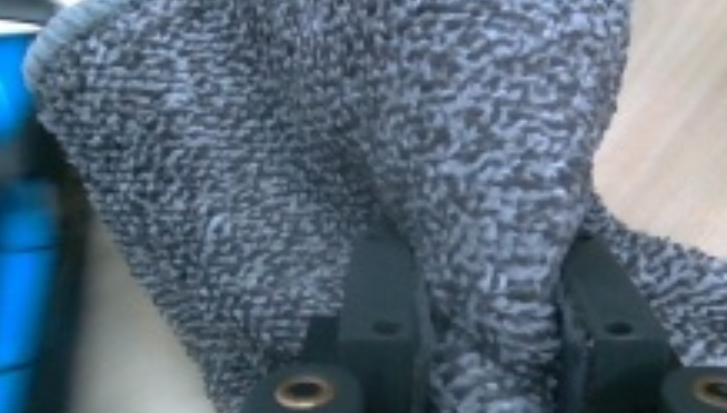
### What distance is the spot at pixel (355, 134) from the camera at?
a) 2 centimetres
b) 4 centimetres
c) 9 centimetres
d) 1 centimetre
c

### Which object has the greater depth, the spot at pixel (281, 248) or the spot at pixel (8, 138)?
a) the spot at pixel (281, 248)
b) the spot at pixel (8, 138)
b

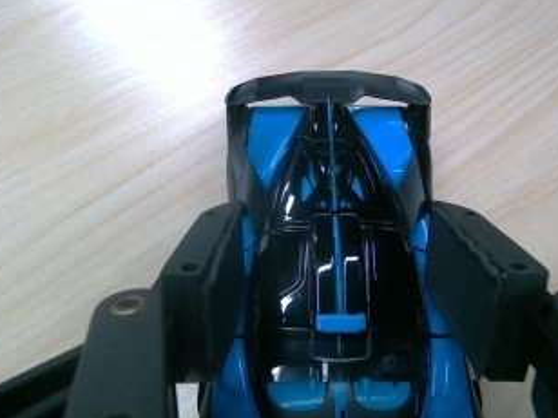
### What distance is the spot at pixel (495, 107) from the camera at?
a) 48 centimetres
b) 17 centimetres
c) 29 centimetres
b

### Which object has the greater depth, the spot at pixel (301, 161) or the spot at pixel (336, 319)?
a) the spot at pixel (301, 161)
b) the spot at pixel (336, 319)
a

